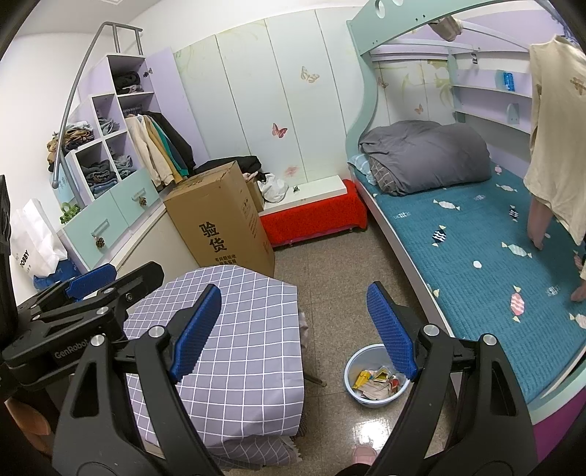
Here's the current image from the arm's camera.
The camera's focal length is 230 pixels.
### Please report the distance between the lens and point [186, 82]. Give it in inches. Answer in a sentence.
Point [186, 82] appears at a camera distance of 56 inches.

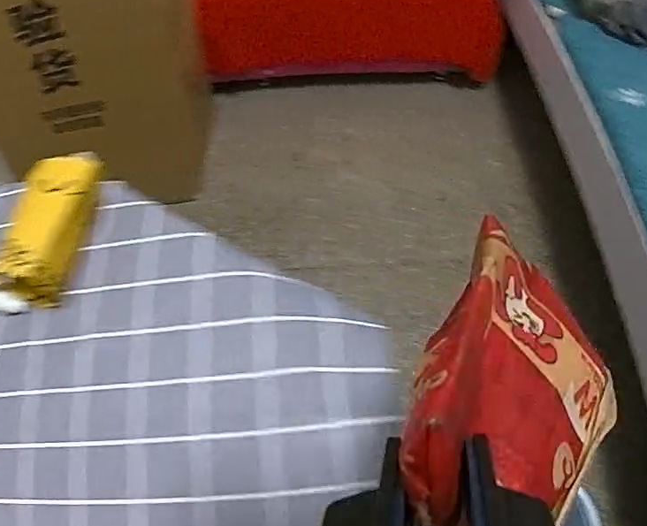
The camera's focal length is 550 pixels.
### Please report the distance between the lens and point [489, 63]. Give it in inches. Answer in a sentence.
Point [489, 63] appears at a camera distance of 55 inches.

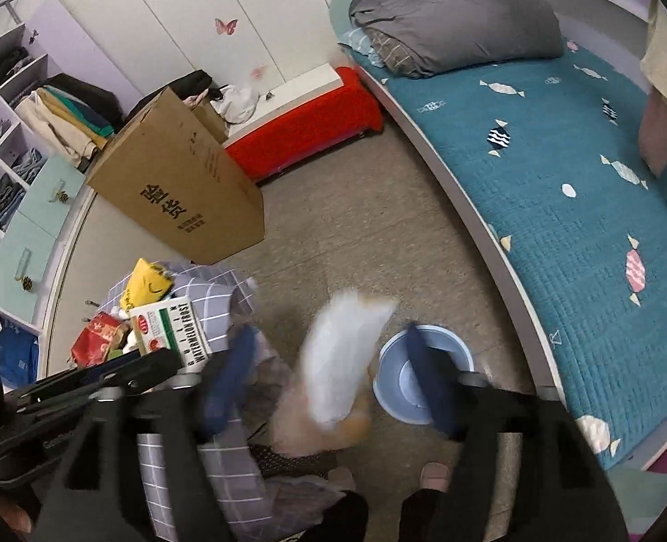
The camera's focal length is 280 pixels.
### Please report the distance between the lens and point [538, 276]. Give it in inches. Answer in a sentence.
Point [538, 276] appears at a camera distance of 17 inches.

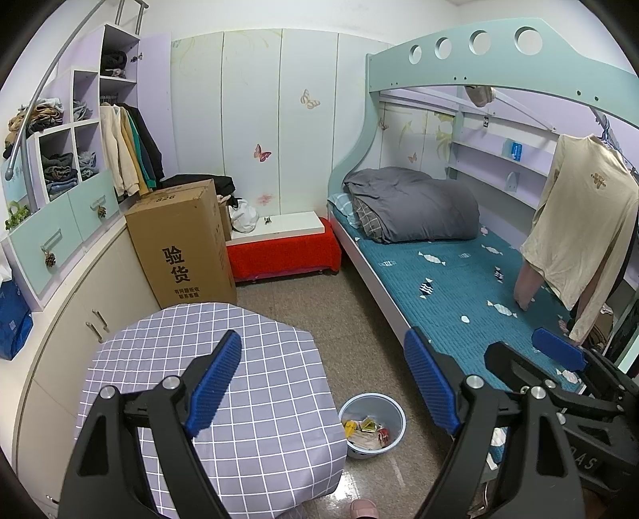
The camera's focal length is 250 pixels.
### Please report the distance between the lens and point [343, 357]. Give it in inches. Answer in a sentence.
Point [343, 357] appears at a camera distance of 50 inches.

